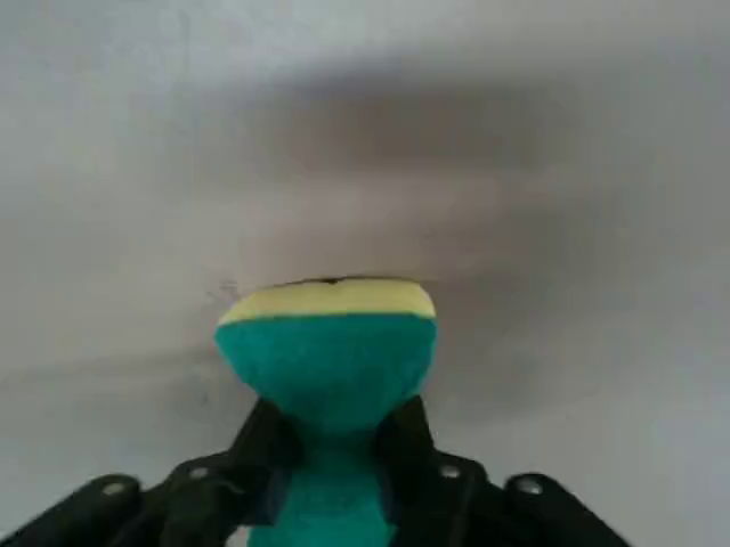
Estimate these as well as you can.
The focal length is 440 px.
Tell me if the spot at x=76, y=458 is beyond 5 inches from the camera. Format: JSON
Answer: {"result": true}
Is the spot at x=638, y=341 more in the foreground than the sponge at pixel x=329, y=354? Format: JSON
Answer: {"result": false}
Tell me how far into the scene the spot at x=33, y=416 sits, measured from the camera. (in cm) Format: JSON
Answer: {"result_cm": 17.6}
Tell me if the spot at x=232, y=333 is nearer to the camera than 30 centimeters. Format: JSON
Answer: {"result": true}
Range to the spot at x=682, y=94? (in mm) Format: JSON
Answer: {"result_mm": 120}
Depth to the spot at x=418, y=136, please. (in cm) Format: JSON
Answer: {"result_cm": 12.7}
